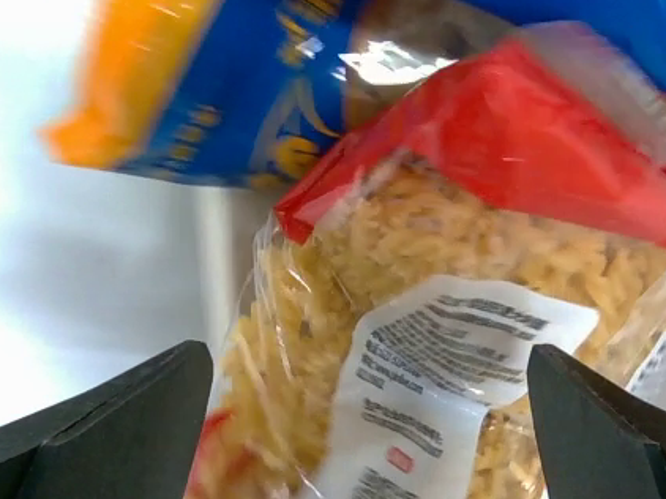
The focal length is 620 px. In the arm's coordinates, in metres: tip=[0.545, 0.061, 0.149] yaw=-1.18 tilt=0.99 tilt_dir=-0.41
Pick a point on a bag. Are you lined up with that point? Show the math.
Bag: at (488, 225)
Where the gripper would land if lowered straight down: (367, 356)
Gap right in the image: about 0.017 m
Gap up in the image: about 0.032 m
Image right, in the arm's axes = (cos(yaw), sin(yaw)) = (cos(-1.18), sin(-1.18)) = (0.381, -0.925)
Image up, in the arm's axes = (-sin(yaw), cos(yaw)) = (0.925, 0.381)
Move = gap right * image right + gap up * image up = 0.017 * (0.381, -0.925) + 0.032 * (0.925, 0.381) = (0.036, -0.004) m
New position = tip + move = (0.545, 0.061) + (0.036, -0.004) = (0.581, 0.057) m
Distance to move = sqrt(0.036^2 + (-0.004)^2) = 0.036 m
Lined up (within 0.02 m)? 0.036 >= 0.02, so no
